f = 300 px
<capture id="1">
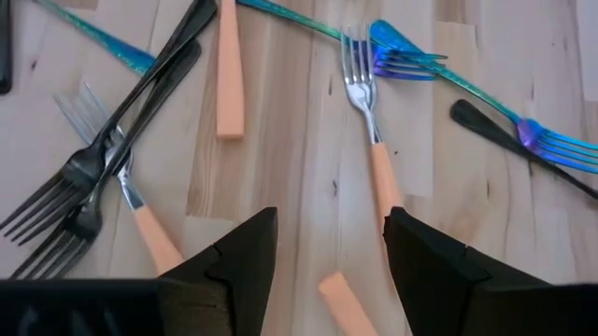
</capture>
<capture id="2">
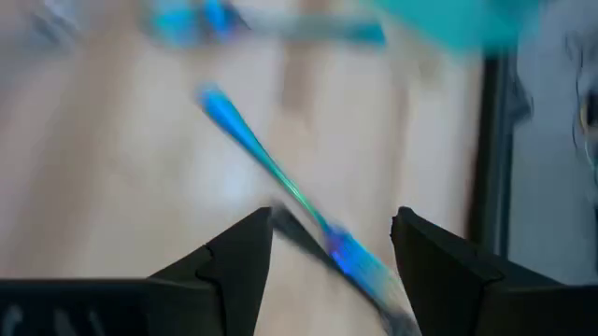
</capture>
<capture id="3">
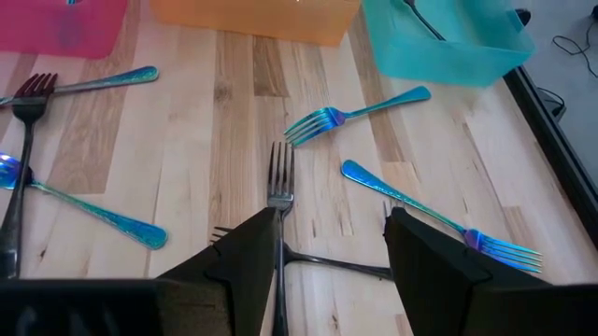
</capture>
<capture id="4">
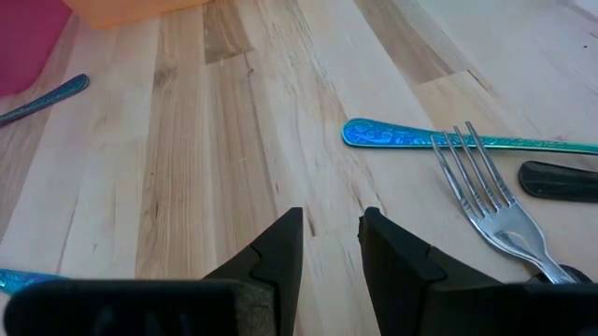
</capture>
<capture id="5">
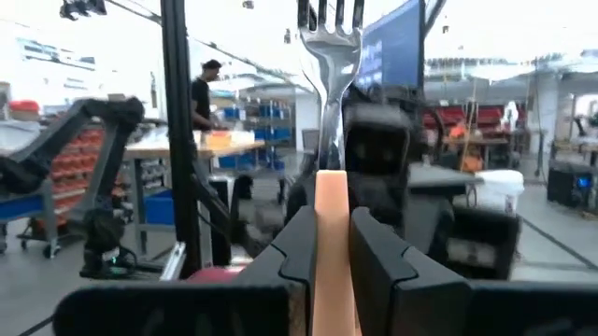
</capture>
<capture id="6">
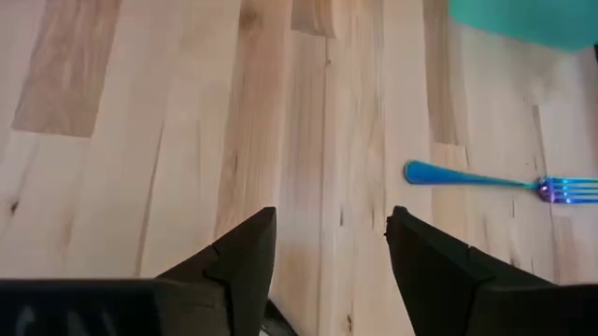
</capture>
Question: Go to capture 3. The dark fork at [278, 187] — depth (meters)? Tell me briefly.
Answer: Approximately 0.289 m.

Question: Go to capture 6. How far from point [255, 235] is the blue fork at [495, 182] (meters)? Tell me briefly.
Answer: About 0.270 m, straight-line.

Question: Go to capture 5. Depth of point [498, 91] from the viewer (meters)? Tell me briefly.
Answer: The camera is 4.739 m from point [498, 91].

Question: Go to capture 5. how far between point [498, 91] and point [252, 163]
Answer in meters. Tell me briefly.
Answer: 3.993 m

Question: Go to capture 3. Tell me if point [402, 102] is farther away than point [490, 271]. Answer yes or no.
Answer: yes

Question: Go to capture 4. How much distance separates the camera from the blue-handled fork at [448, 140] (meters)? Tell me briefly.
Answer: It's 0.157 m away.

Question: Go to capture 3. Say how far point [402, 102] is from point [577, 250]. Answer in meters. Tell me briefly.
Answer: Estimated: 0.245 m.

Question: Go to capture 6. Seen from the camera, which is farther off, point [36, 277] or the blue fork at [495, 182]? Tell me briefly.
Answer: The blue fork at [495, 182] is further.

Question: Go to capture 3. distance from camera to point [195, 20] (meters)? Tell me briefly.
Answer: About 0.362 m from the camera.

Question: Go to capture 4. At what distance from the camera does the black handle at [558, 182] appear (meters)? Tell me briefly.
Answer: About 0.138 m from the camera.

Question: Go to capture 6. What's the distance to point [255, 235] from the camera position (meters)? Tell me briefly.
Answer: Maybe 0.080 m.

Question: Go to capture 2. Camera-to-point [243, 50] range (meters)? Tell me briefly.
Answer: Depth: 0.227 m.

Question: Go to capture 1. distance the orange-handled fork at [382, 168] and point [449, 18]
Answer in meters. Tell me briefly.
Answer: About 0.148 m.

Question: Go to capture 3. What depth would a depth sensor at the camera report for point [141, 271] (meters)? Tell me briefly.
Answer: About 0.235 m from the camera.

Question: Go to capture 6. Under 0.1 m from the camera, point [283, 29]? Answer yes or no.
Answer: no

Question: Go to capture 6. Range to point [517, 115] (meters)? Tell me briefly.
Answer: Around 0.300 m.

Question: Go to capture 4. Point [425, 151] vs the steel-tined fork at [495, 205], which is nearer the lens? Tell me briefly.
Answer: The steel-tined fork at [495, 205], it seems.

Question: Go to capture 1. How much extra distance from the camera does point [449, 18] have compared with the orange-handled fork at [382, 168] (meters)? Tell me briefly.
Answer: Point [449, 18] is 0.037 m farther back.

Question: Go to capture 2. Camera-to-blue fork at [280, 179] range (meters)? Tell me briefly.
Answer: It's about 0.229 m away.

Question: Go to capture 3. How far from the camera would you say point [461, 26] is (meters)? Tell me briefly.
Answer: It's roughly 0.476 m from the lens.

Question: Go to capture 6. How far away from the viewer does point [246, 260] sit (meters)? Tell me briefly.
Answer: Approximately 0.069 m.

